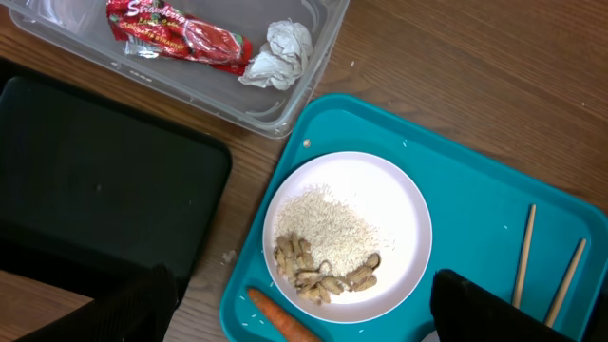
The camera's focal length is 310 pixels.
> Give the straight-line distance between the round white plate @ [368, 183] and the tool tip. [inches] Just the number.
10.5
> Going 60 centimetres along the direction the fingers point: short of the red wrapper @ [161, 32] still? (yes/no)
no
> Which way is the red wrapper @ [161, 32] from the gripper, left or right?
left
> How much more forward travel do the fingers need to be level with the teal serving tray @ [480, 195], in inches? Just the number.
9.8
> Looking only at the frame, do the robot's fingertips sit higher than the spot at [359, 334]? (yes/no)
yes
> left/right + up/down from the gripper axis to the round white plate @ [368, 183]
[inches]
right 2.8, then down 3.7
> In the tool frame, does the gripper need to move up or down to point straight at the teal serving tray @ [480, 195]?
down
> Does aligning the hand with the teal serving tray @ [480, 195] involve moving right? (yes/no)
yes
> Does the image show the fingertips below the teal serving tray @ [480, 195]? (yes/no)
yes
